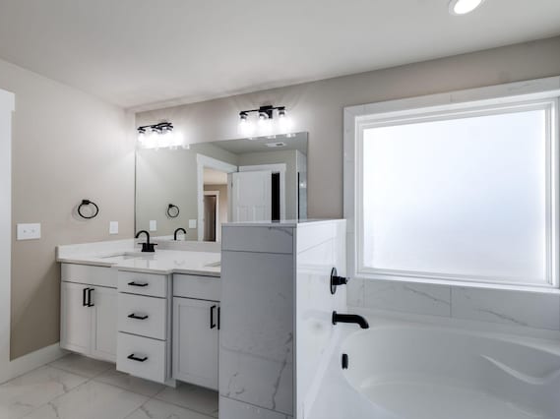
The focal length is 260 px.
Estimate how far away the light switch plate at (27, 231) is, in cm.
197.9
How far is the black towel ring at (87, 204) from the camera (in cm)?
235.7
